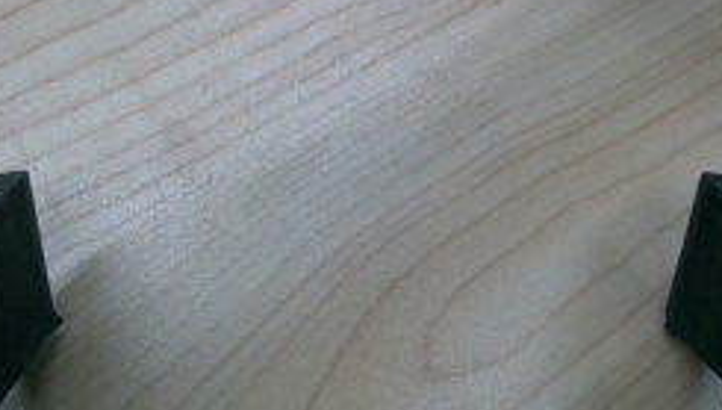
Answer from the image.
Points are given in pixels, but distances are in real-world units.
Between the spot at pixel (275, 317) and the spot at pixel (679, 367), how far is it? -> Roughly 7.9 centimeters.
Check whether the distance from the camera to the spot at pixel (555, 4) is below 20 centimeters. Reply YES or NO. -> YES.
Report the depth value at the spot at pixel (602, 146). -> Roughly 14.1 centimeters.
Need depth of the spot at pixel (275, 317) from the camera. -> Roughly 12.0 centimeters.
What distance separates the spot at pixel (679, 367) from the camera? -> Roughly 12.7 centimeters.
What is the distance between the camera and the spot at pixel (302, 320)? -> Roughly 12.1 centimeters.
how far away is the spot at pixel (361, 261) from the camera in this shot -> Roughly 12.6 centimeters.
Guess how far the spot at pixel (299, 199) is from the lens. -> Roughly 12.8 centimeters.
